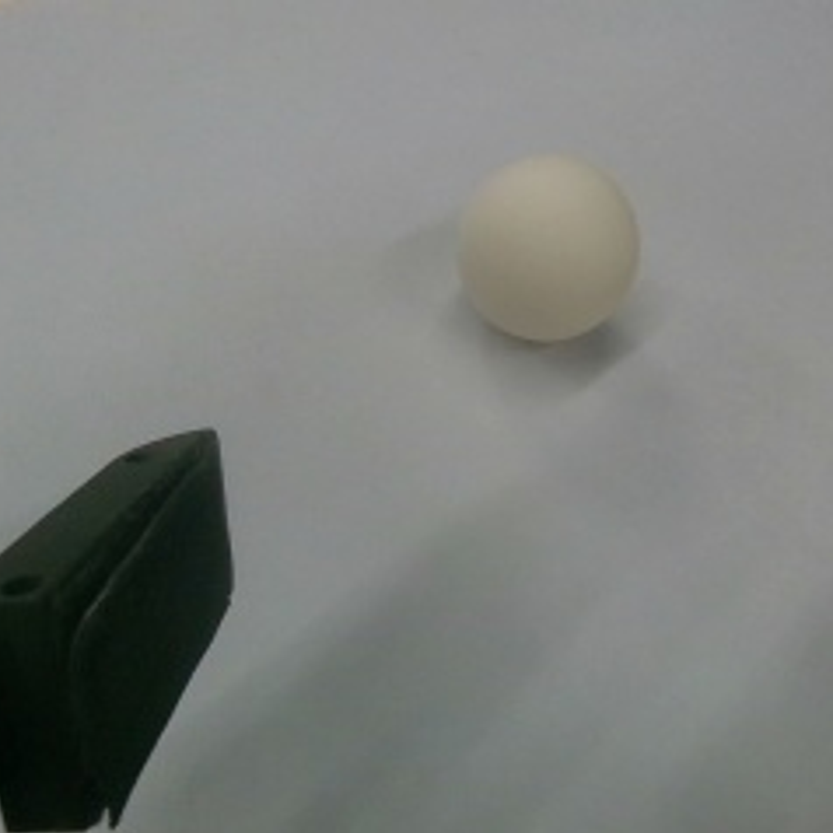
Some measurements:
How much distance separates the camera from the white ball?
Answer:
approximately 15.1 cm
How far should the jaws open to grab the white ball?
Answer:
approximately 3.7 cm
